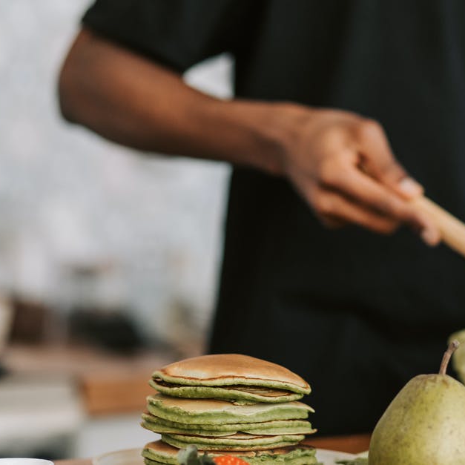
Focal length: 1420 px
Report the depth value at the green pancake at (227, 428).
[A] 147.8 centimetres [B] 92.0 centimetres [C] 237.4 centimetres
B
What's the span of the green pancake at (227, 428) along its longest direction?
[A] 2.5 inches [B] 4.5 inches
B
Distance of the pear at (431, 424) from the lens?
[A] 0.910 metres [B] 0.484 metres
A
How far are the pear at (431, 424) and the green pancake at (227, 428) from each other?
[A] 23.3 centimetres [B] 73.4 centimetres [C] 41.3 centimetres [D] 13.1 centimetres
D
